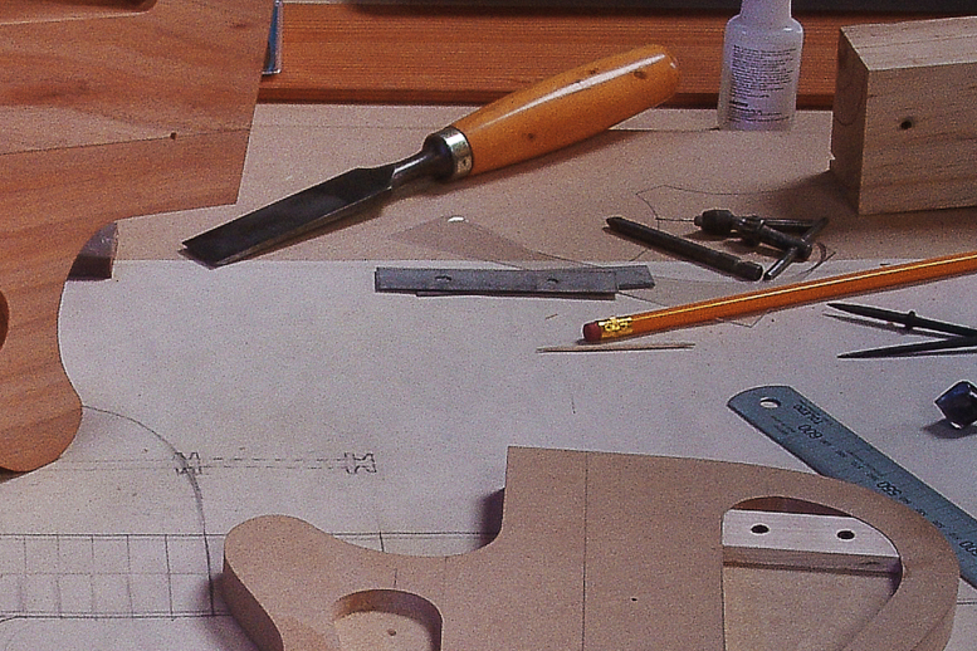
Query: What's the z-distance of the wood chisel near (460, 150) from the camera in m? Round it.
Result: approximately 1.3 m
Query: What's the z-distance of the yellow pencil near (785, 294) from the camera in m? Round it.
Result: approximately 1.2 m
Query: What's the z-distance of the surface at (460, 514) from the camera in m? Round it.
Result: approximately 1.1 m
Query: What's the z-distance of the surface at (449, 250) from the camera in m? Round it.
Result: approximately 1.3 m
Query: What's the z-distance of the surface at (385, 284) from the camera in m? Round it.
Result: approximately 1.2 m
